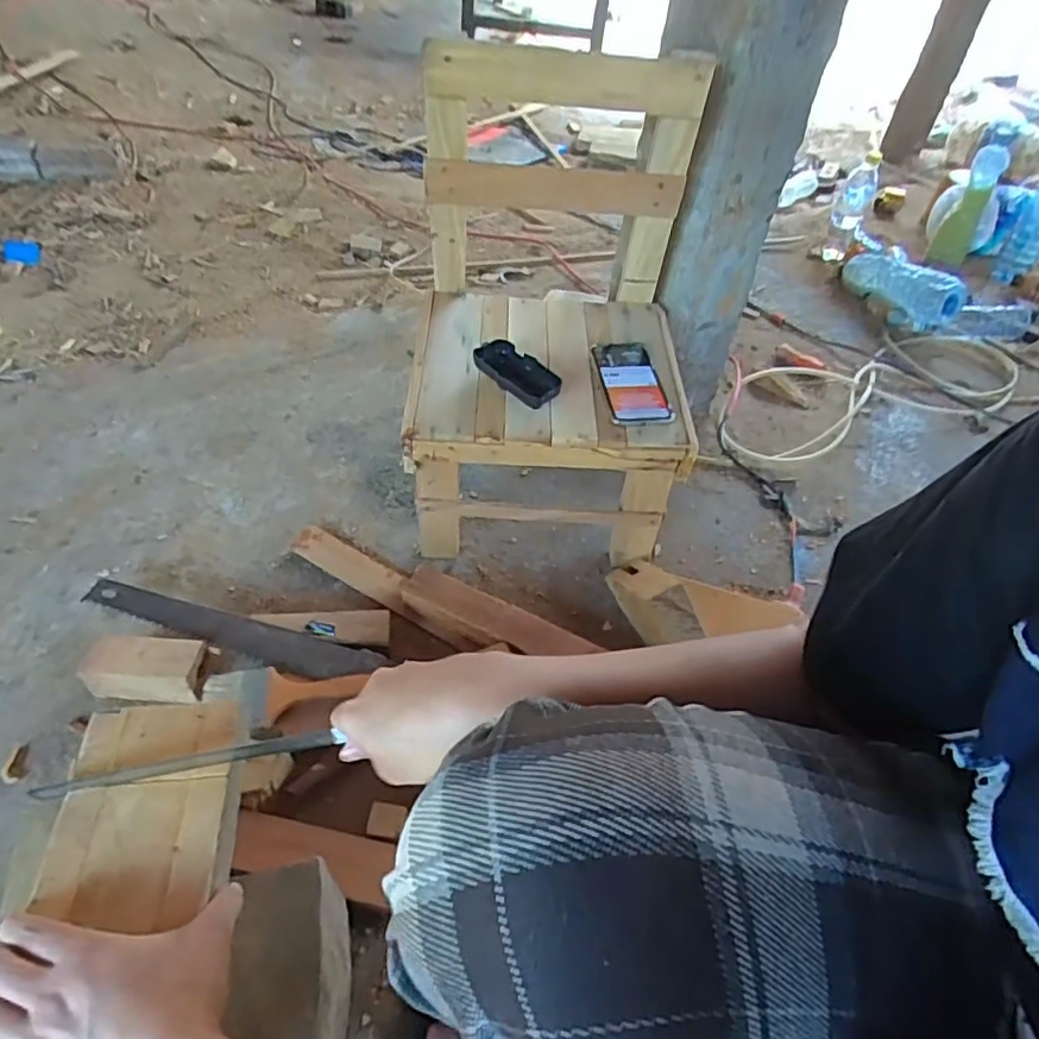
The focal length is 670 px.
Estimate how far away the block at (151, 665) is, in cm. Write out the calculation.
Endpoints: (78, 667), (199, 673)
Real size ≈ 13.1 cm
Size in pixels = √((199 - 78)² + (673 - 667)²) = 121 px
Depth = focal length · real size / size in pixels = 670 · 13.1 / 121 = 72.5 cm
